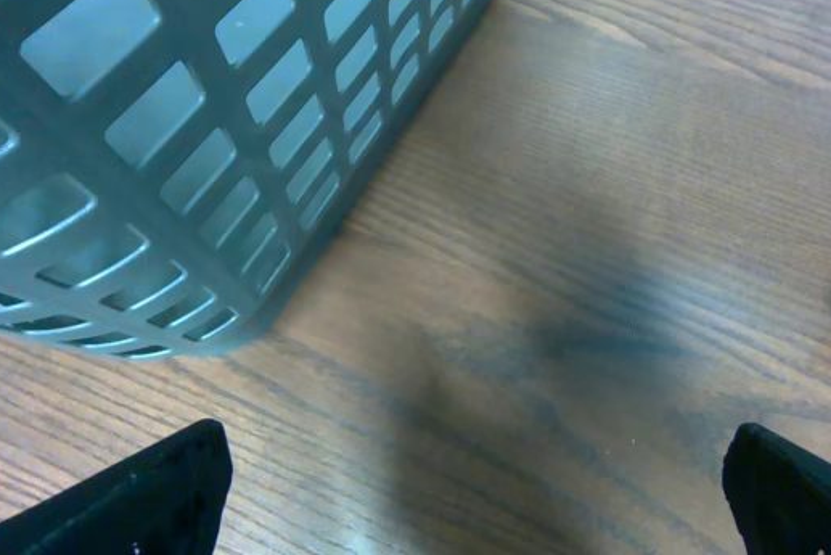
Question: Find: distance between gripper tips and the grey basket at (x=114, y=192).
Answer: 9.2 cm

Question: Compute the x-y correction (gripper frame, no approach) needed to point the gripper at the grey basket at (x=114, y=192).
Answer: left: 7.6 cm and up: 3.8 cm

